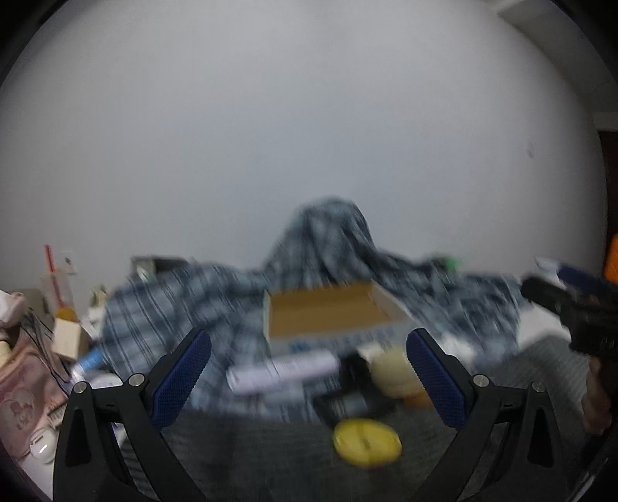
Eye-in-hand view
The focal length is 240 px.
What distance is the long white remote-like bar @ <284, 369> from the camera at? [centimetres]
27.3 centimetres.
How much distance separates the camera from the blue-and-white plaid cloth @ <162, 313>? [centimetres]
38.5 centimetres.
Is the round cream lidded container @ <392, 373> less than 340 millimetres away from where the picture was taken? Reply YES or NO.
YES.
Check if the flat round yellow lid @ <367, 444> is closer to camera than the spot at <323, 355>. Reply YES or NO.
YES.
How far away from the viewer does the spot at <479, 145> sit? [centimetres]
68.3 centimetres.
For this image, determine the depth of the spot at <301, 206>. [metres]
0.664 metres.
